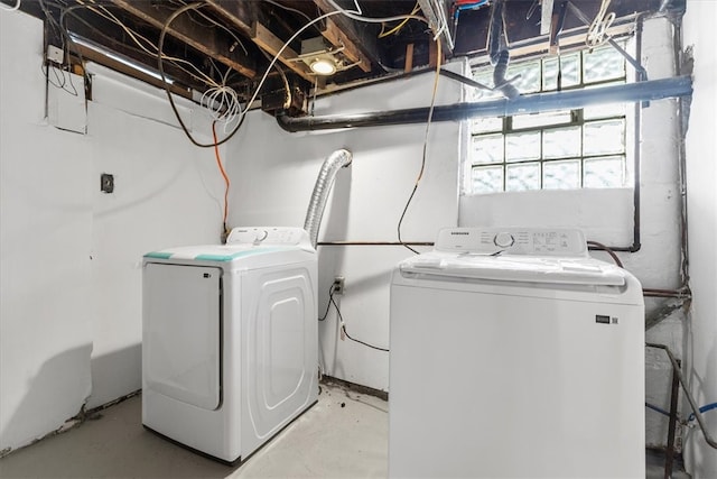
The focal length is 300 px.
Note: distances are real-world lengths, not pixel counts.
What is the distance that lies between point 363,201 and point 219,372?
1330mm

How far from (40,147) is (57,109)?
0.23 metres

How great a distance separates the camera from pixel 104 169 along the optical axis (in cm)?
189

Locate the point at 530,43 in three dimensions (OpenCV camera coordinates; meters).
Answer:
(0.97, -1.10, 1.70)

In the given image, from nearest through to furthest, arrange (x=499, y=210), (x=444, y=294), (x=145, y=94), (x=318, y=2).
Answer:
(x=444, y=294) < (x=318, y=2) < (x=499, y=210) < (x=145, y=94)

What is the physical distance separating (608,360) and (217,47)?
2460 millimetres

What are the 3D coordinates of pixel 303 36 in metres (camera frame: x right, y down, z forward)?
(-0.36, -1.30, 1.94)

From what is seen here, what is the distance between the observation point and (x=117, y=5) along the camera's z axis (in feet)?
4.75

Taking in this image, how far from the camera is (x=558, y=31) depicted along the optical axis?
159cm

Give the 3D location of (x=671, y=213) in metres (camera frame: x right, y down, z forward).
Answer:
(1.50, -0.12, 1.45)

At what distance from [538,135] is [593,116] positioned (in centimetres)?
27

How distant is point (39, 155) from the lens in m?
1.59

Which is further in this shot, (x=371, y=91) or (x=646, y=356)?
(x=371, y=91)

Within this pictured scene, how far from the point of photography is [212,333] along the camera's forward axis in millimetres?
1397

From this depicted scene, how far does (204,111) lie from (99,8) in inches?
33.6

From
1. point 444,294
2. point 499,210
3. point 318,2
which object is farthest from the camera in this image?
point 499,210

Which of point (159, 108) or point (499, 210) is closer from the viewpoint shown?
point (499, 210)

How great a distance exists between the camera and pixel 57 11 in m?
1.68

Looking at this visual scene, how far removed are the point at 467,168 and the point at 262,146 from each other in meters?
1.67

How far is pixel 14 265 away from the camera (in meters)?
1.50

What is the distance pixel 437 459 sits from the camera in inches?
39.0

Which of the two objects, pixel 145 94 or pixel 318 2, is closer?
pixel 318 2

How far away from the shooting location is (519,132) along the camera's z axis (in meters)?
1.83
